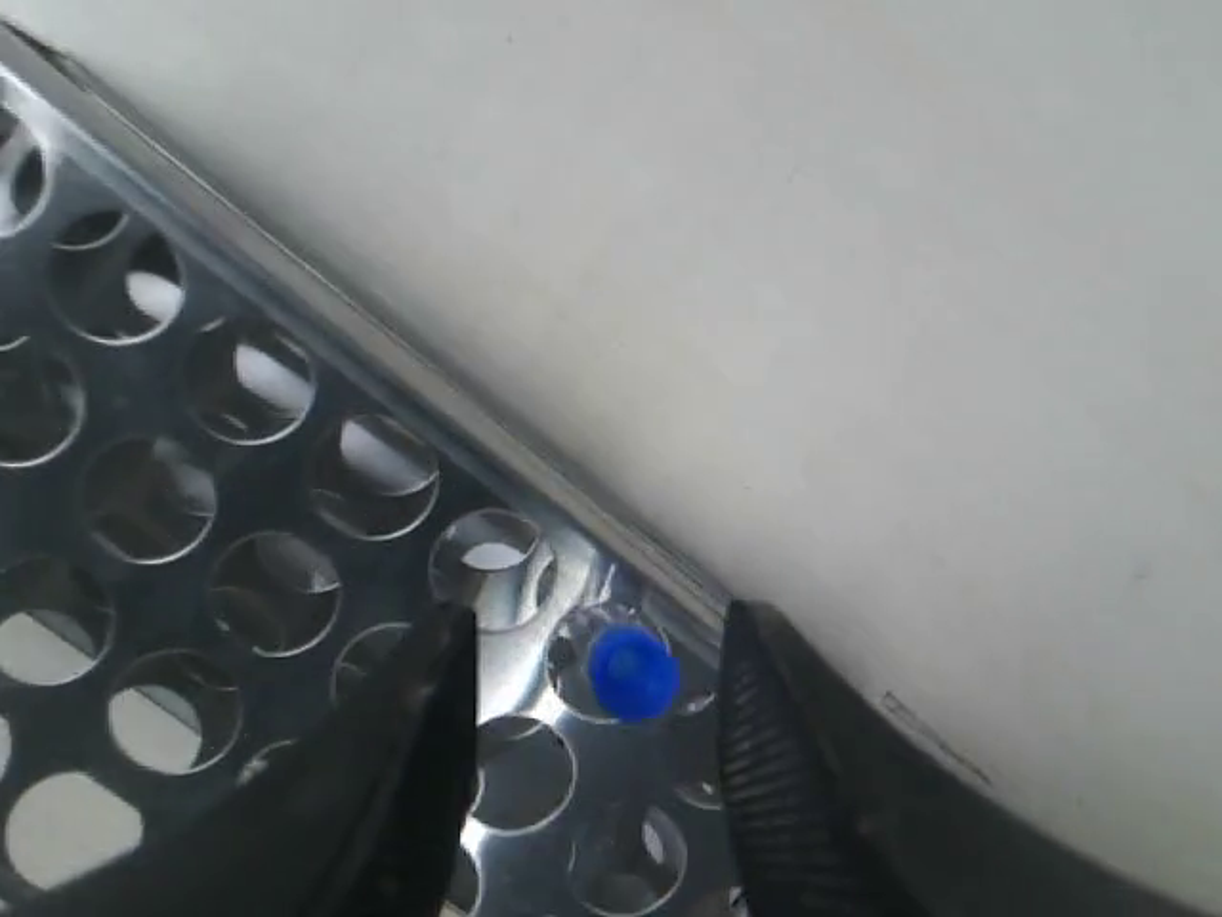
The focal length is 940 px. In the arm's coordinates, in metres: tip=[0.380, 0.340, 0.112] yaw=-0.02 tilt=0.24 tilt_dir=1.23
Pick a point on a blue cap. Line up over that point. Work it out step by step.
Blue cap: pixel (631, 667)
Where the gripper would land: (595, 630)
Error right in the picture: about 0.005 m
Error up in the picture: about -0.004 m
Picture right, in the arm's axes = (cos(yaw), sin(yaw)) = (cos(-0.02), sin(-0.02)) = (1.000, -0.020)
Picture up, in the arm's axes = (-sin(yaw), cos(yaw)) = (0.020, 1.000)
Move = error right * picture right + error up * picture up = 0.005 * (1.000, -0.020) + (-0.004) * (0.020, 1.000) = (0.005, -0.004) m
Target = tip + move = (0.380, 0.340) + (0.005, -0.004) = (0.385, 0.336) m
Length of the move = sqrt(0.005^2 + (-0.004)^2) = 0.006 m
Already lined up (within 0.02 m)? 0.006 < 0.02, so yes
